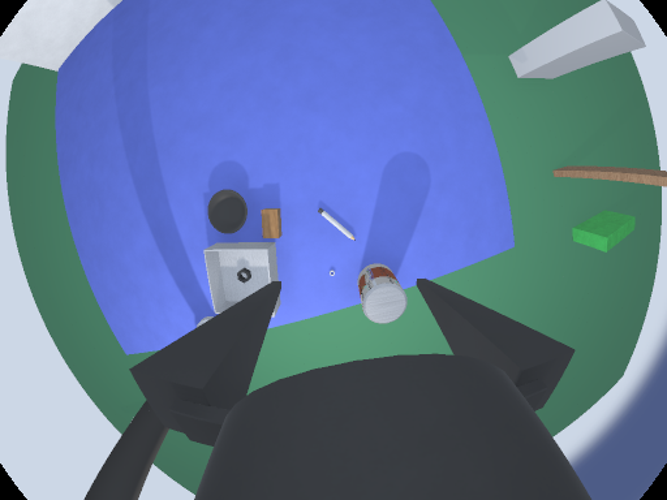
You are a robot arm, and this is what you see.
Please compute the straight-line distance between the can at column 381, row 294 and the pen at column 336, row 224. (Unit: cm) No need to be exact.
Answer:
Approximately 15 centimetres
closer one? the block at column 271, row 223 / the can at column 381, row 294
Answer:
The can
Tell me the distance from the camera to the spot at pixel column 365, row 231. (Unit: cm) No need to be exact.
Answer:
Approximately 46 centimetres
Estimate, in the real 3D scene, the distance from the bin at column 229, row 268 to the bowl at column 227, row 211. (Unit: cm) No need to be exact.
Answer:
Approximately 12 centimetres
How far is the pen at column 336, row 224 from me, looking through this camera, in cm? No need to be exact.
Answer:
Approximately 45 centimetres
